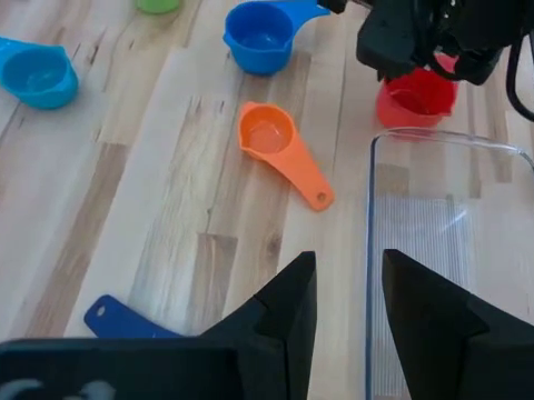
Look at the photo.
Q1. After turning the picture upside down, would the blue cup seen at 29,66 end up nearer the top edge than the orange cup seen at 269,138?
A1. no

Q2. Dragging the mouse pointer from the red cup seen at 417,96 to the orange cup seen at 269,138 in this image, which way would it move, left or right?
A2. left

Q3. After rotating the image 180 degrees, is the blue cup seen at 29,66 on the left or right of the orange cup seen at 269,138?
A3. right

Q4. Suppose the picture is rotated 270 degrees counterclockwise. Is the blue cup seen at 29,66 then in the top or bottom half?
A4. top

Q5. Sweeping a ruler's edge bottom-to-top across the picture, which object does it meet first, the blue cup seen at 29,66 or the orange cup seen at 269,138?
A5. the orange cup

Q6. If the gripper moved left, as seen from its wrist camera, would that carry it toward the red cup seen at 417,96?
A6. no

